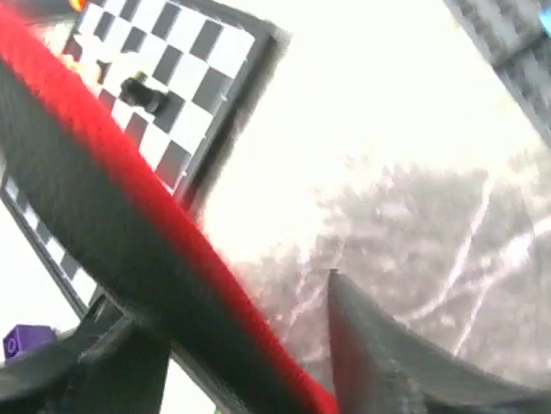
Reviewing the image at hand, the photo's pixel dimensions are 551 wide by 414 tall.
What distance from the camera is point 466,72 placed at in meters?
0.327

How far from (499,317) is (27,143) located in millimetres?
270

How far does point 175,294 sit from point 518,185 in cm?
25.8

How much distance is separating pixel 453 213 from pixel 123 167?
26.4cm

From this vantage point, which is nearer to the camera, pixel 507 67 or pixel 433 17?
pixel 507 67

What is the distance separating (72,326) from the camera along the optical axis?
20.87 inches

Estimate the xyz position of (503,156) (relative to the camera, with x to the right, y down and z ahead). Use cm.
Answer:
(13.1, -2.9, 30.2)

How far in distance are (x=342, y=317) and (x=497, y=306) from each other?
0.208m

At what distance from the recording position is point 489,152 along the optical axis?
30.7 centimetres

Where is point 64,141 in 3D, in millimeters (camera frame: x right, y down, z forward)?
(-32, -10, 78)

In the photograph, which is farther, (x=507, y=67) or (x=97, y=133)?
(x=507, y=67)

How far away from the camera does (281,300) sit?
375 mm

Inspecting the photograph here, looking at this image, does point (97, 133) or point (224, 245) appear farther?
point (224, 245)

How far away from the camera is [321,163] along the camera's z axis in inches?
14.98

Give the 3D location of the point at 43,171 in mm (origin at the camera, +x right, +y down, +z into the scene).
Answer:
(-35, -5, 78)

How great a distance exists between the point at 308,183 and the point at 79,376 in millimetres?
314

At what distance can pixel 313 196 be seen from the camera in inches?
14.89

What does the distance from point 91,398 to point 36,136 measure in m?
0.041

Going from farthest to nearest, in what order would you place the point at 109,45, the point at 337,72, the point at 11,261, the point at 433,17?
the point at 11,261 → the point at 109,45 → the point at 337,72 → the point at 433,17

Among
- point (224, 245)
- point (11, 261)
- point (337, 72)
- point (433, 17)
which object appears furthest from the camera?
point (11, 261)

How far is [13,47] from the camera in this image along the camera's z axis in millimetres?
79

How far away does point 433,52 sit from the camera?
1.127 feet

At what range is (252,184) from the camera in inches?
16.46
